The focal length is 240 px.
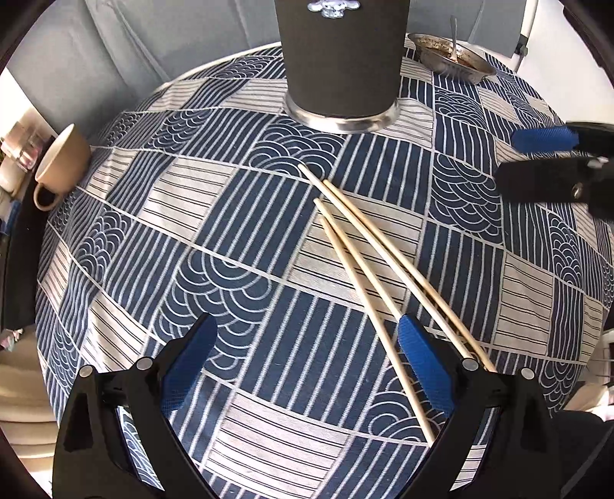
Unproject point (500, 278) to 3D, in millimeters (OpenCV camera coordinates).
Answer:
(146, 21, 131)

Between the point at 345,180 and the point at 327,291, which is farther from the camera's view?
the point at 345,180

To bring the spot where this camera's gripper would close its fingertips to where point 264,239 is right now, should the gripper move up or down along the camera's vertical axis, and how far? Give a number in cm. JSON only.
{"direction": "up", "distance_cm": 4.2}

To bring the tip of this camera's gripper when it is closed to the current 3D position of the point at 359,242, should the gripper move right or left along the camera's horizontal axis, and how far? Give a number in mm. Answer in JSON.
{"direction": "right", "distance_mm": 35}

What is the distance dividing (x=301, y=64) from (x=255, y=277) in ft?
0.541

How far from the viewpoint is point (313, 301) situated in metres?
0.138

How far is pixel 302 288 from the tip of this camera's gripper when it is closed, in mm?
17

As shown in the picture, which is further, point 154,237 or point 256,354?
point 154,237

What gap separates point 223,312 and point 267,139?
0.480 feet

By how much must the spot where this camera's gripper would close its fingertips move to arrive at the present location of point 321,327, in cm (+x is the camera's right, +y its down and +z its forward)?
(0.9, 1.0, 0.2)

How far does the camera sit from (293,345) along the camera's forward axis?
13.0 centimetres

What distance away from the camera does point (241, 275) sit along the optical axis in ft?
0.482

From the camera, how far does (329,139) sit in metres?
0.186

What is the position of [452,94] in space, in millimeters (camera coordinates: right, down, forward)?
(192, -204, 214)

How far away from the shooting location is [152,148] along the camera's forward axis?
0.203 m

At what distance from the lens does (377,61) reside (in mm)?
128

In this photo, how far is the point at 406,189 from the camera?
0.162 meters

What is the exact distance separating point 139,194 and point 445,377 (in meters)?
0.260

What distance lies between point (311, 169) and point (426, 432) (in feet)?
0.661

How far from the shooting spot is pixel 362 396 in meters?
0.115

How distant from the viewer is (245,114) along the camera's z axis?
0.207 m

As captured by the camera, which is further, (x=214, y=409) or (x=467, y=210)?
(x=467, y=210)

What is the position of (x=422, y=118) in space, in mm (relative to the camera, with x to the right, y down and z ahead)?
(119, -135, 193)

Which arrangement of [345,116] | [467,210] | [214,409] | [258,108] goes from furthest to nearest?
[258,108]
[345,116]
[467,210]
[214,409]

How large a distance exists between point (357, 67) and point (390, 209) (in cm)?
11.0

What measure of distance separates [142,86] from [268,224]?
0.364 meters

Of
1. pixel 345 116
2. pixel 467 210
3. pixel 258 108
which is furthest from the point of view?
pixel 258 108
